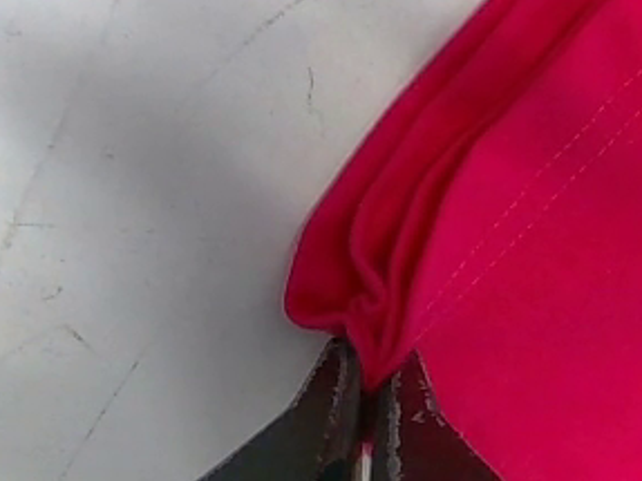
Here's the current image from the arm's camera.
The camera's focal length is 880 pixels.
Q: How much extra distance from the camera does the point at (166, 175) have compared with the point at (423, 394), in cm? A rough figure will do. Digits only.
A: 2
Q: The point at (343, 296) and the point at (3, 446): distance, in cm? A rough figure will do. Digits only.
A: 6
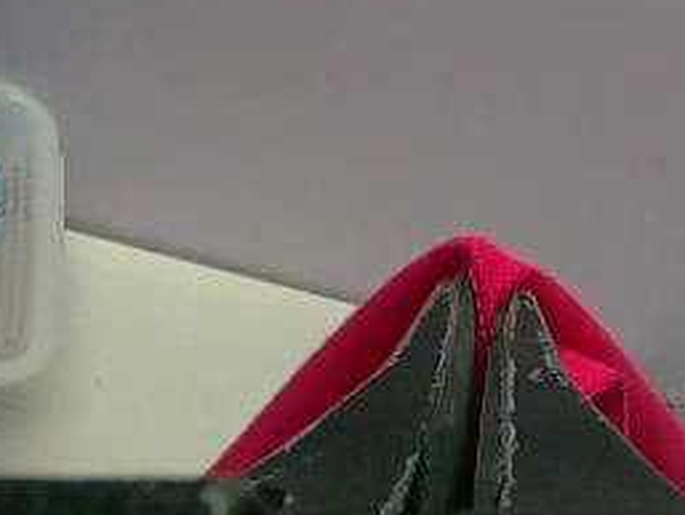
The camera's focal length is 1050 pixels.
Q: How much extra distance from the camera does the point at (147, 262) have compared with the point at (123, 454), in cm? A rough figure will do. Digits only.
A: 14
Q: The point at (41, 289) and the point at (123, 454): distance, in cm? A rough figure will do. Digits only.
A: 14
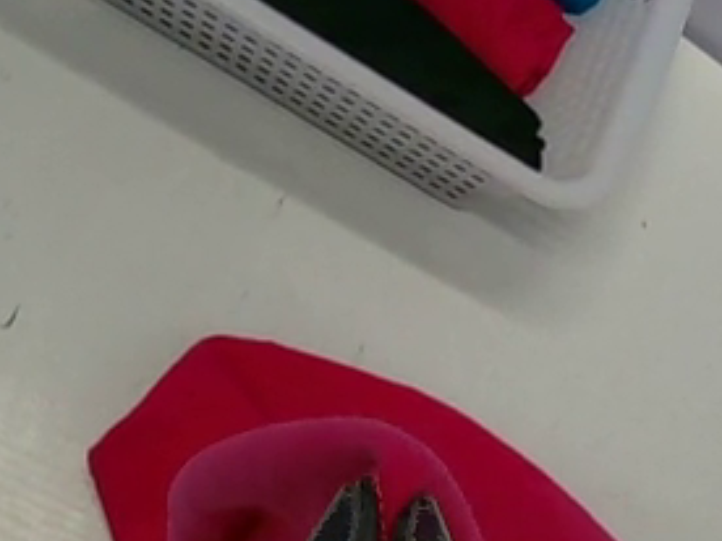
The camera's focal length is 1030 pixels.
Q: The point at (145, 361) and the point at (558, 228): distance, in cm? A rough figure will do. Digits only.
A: 25
